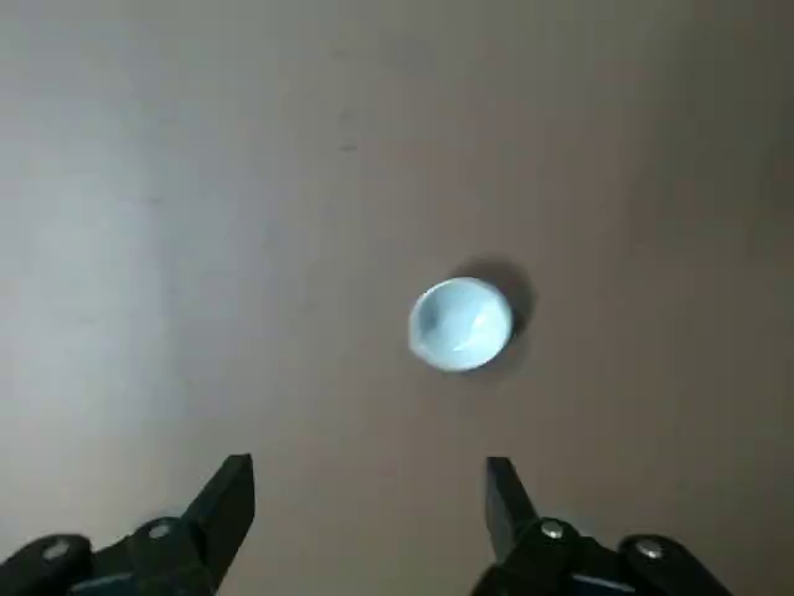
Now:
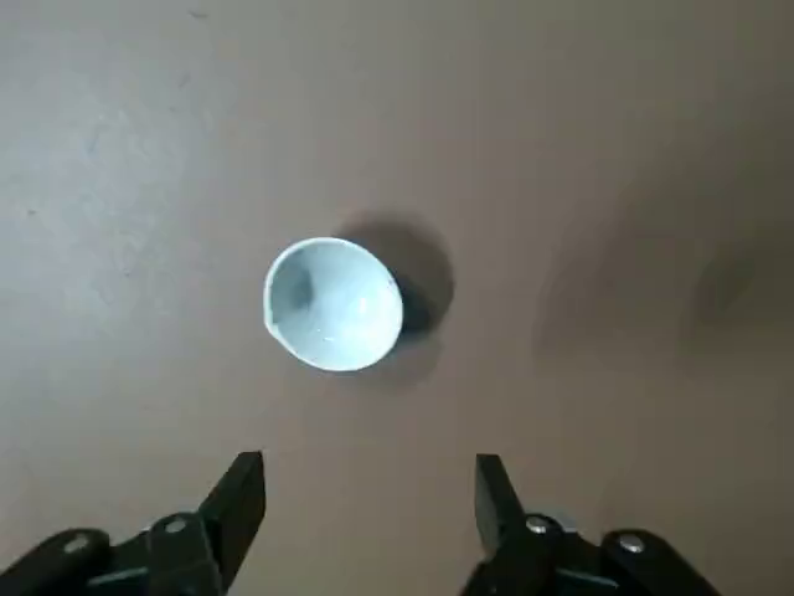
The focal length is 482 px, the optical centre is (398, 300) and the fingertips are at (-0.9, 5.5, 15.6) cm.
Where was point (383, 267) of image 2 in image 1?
[499, 294]
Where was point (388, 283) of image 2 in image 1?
[502, 305]
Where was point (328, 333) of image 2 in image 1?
[456, 344]
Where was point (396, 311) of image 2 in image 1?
[505, 324]
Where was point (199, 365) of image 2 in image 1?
[353, 382]
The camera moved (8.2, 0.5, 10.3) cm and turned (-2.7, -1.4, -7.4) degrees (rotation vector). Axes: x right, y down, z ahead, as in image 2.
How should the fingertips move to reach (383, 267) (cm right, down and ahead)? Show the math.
Same point in image 1: (499, 294)
Lens distortion: small
With the camera's turn undone = (499, 294) rotated by (2.7, 1.4, 7.4) degrees = (513, 285)
Parallax in x = 513 - 383 = 130 px
Pixels from centre = 513 - 398 = 115 px
Depth = (focal length * move right - pixels from centre * move ahead) / parallax = (482 * 8.2 - 115 * 10.3) / 130 = (3952.4 - 1184.5) / 130 = 2767.9 / 130 = 21.3 cm
Right of the camera = (x - centre x) * depth / focal length = (383 - 398) * 21.3 / 482 = -0.7 cm
Down from the camera = (y - centre y) * depth / focal length = (267 - 300) * 21.3 / 482 = -1.5 cm
From the fingertips = (right, down, depth) - fingertips = (-0.7, -1.5, 21.3) - (-0.9, 5.5, 15.6) = (0.2, -7.0, 5.7) cm
Between the fingers? no
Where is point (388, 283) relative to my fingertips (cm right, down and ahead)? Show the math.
Same point in image 1: (502, 305)
Lens distortion: small
With the camera's turn undone = (502, 305) rotated by (2.7, 1.4, 7.4) degrees = (514, 297)
Parallax in x = 514 - 388 = 126 px
Pixels from centre = 514 - 398 = 116 px
Depth = (focal length * move right - pixels from centre * move ahead) / parallax = (482 * 8.2 - 116 * 10.3) / 126 = (3952.4 - 1194.8) / 126 = 2757.6 / 126 = 21.9 cm
Right of the camera = (x - centre x) * depth / focal length = (388 - 398) * 21.9 / 482 = -0.5 cm
Down from the camera = (y - centre y) * depth / focal length = (283 - 300) * 21.9 / 482 = -0.8 cm
From the fingertips = (right, down, depth) - fingertips = (-0.5, -0.8, 21.9) - (-0.9, 5.5, 15.6) = (0.4, -6.3, 6.3) cm
Between the fingers? no
